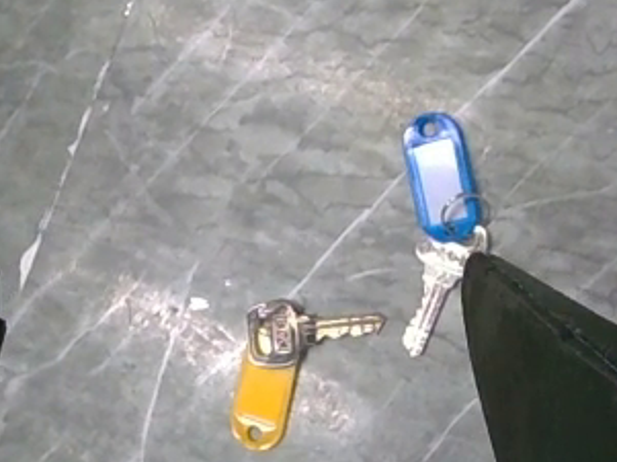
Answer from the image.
Question: The yellow-tagged key at x=279, y=329 is fixed in place; which horizontal direction should the blue-tagged key at x=449, y=208 be shifted to reach it?
Answer: left

Question: With the gripper camera view in mind, would the blue-tagged key at x=449, y=208 be narrower than 0.05 meters?
Answer: yes

Question: Toward the yellow-tagged key at x=279, y=329 in the image: is the blue-tagged key at x=449, y=208 moved up or down?
Answer: down

